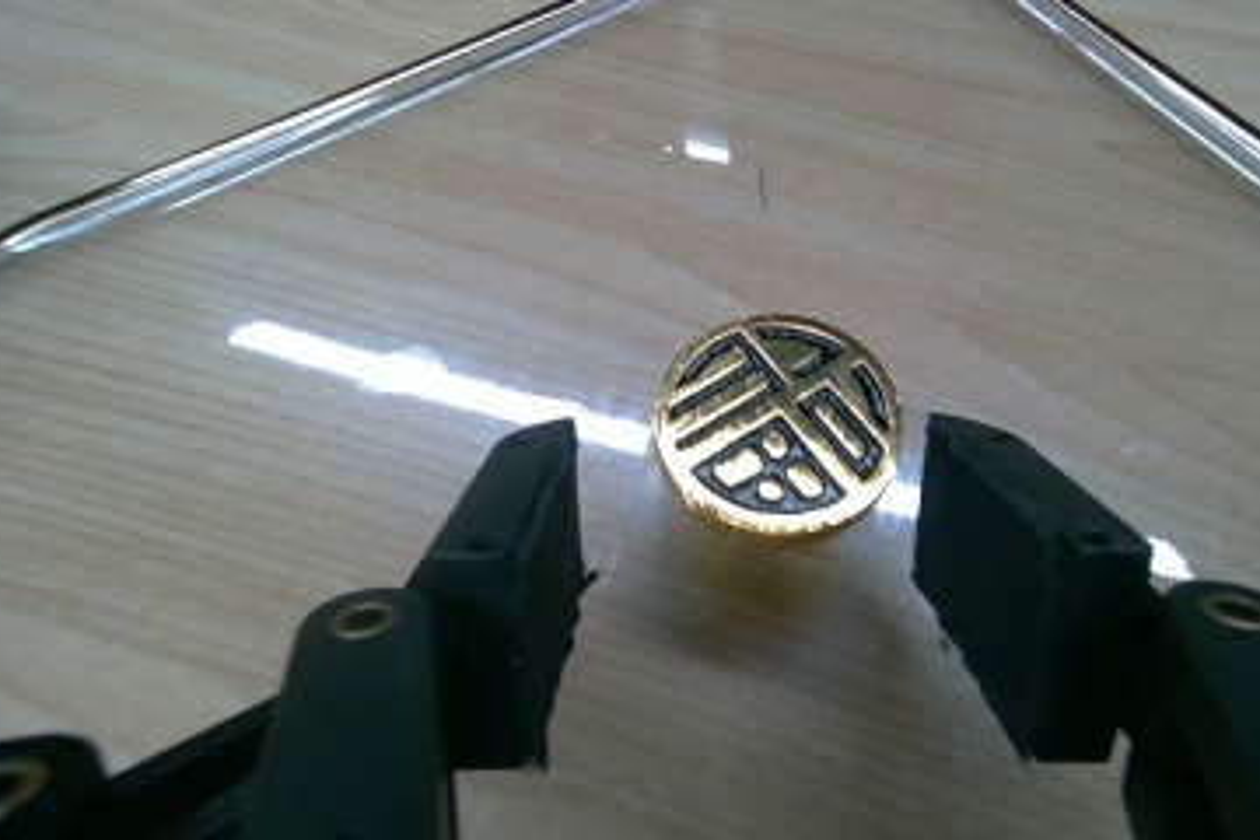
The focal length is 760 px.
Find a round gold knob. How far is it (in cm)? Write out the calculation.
Location: (778, 421)
Endpoints: (656, 427), (901, 427)
Apparent size = 901 − 656 = 245 px
Actual size ≈ 3.2 cm
Distance from the camera = focal length × actual size / apparent size = 760 × 3.2 / 245 = 9.9 cm
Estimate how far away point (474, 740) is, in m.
0.071
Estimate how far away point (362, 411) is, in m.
0.133
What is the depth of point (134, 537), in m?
0.123
